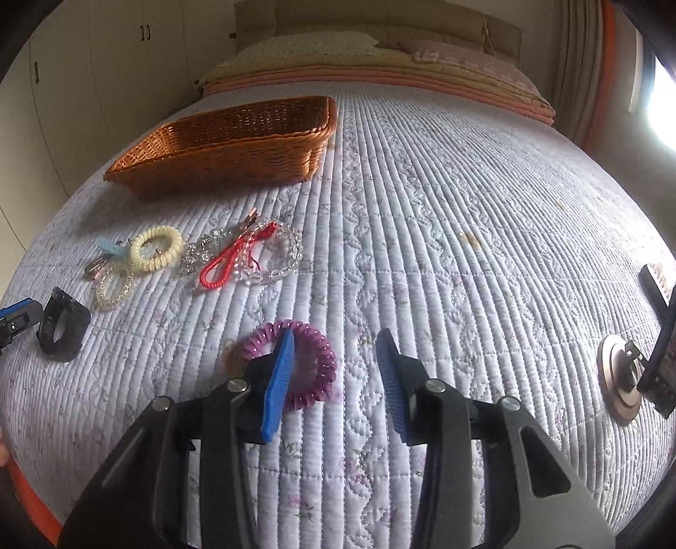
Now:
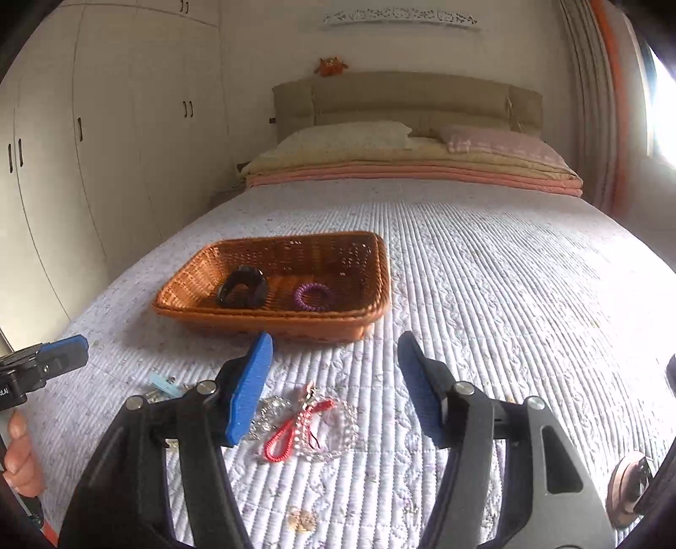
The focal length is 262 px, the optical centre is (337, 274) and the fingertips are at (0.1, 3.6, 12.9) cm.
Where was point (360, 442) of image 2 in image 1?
[305, 263]
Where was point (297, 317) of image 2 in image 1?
[241, 142]
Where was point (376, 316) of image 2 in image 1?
[320, 136]
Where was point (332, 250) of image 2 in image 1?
[283, 113]
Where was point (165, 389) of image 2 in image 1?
[112, 250]
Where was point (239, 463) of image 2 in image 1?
[175, 300]
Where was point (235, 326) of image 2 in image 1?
[182, 171]
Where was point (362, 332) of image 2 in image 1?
[309, 168]
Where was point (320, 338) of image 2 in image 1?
[265, 175]
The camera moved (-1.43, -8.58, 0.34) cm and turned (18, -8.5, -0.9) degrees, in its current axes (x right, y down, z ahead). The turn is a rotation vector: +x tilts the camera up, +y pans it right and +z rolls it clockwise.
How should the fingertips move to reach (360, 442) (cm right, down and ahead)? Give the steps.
In image 1: (305, 263)
Lens distortion: too large to triangulate
Depth by eye ≈ 17.9 cm
Right of the camera ≈ 1.9 cm
Down from the camera ≈ 13.6 cm
Offset = (right, down, depth) - fingertips = (1.9, 13.6, 17.9) - (0.1, 3.6, 12.9) = (1.8, 10.0, 5.0) cm
Between the fingers? no
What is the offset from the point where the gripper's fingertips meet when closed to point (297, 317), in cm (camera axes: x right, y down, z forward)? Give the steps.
In image 1: (241, 142)
Lens distortion: too large to triangulate
Depth by eye ≈ 22.8 cm
Right of the camera = (x - centre x) * depth / focal length = (297 - 337) * 22.8 / 262 = -3.5 cm
Down from the camera = (y - centre y) * depth / focal length = (317 - 274) * 22.8 / 262 = 3.7 cm
Offset = (right, down, depth) - fingertips = (-3.5, 3.7, 22.8) - (0.1, 3.6, 12.9) = (-3.6, 0.1, 9.9) cm
Between the fingers? no
